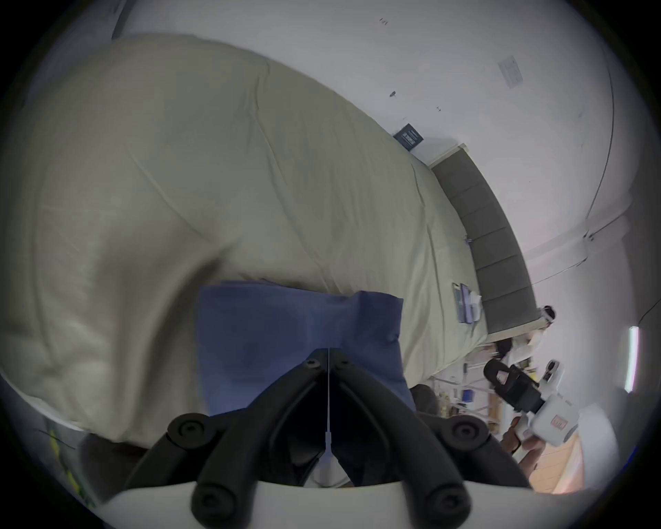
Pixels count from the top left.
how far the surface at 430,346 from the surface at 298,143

around 505 millimeters

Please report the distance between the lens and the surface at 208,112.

around 209 millimeters

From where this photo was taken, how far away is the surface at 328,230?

around 286 millimeters

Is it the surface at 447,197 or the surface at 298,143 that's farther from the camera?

the surface at 447,197

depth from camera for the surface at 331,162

around 361 millimeters

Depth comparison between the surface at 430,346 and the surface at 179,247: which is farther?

the surface at 430,346

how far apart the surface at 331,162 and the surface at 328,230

around 174 millimeters

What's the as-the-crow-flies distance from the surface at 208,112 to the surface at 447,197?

around 1252 millimeters

